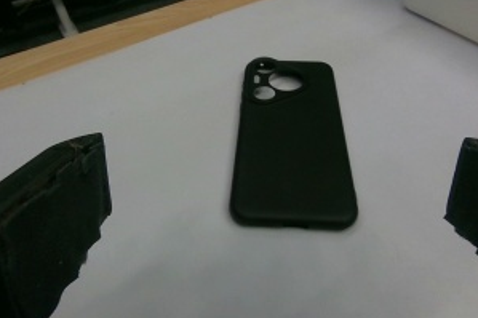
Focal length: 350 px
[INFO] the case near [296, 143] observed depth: 24.2cm
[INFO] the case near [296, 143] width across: 7.6cm
